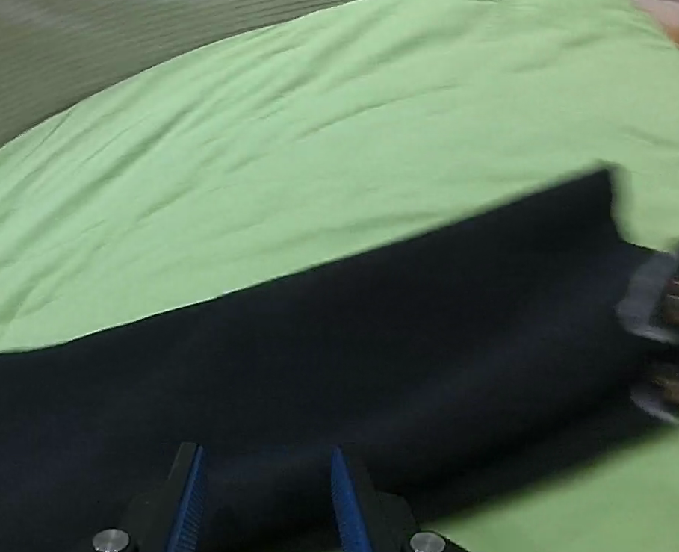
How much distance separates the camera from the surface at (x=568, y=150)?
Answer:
0.226 m
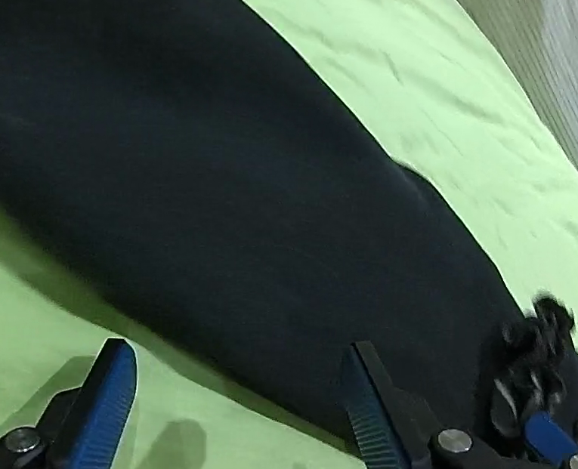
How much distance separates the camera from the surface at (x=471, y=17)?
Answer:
0.551 m
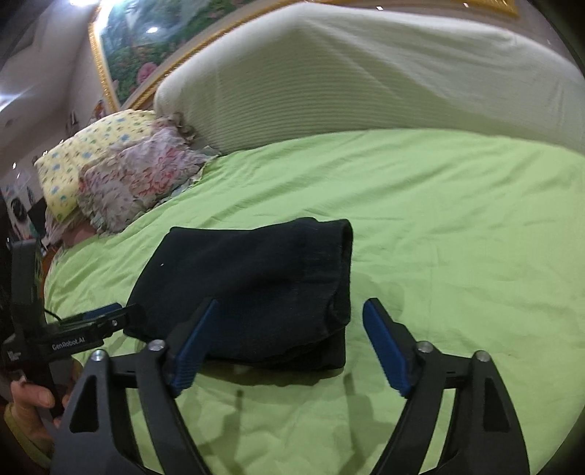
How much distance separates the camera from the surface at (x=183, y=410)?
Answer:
0.142 m
